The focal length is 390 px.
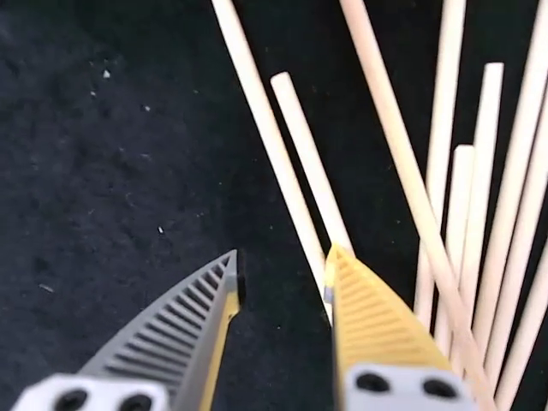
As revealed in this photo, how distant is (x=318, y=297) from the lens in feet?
0.437

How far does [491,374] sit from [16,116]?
179 millimetres

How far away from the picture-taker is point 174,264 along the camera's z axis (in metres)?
0.131

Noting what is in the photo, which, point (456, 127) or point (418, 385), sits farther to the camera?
point (456, 127)

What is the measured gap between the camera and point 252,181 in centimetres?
12.4

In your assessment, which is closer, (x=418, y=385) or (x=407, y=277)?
(x=418, y=385)

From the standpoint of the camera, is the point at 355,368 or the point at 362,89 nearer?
the point at 355,368

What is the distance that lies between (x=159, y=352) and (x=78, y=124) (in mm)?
76

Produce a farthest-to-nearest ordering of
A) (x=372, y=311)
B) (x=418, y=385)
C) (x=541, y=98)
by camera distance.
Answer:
(x=541, y=98)
(x=372, y=311)
(x=418, y=385)

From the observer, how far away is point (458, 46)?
0.114 meters

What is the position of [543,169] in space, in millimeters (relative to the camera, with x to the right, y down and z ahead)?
(86, -9, 120)

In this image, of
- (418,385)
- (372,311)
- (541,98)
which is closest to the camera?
(418,385)

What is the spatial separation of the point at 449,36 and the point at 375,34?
0.021m

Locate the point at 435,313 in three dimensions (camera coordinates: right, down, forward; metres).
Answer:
(0.059, 0.039, 0.134)

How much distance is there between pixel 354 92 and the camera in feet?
0.387

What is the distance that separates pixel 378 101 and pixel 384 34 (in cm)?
1.9

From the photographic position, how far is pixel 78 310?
134 mm

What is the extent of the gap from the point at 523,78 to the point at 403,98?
36 millimetres

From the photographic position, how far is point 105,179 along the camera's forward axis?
0.409 ft

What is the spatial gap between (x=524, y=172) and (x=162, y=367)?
4.62 inches

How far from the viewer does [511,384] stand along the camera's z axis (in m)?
0.136

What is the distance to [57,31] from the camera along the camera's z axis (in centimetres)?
11.6

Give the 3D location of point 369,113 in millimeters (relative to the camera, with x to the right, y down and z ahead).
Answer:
(32, -27, 120)
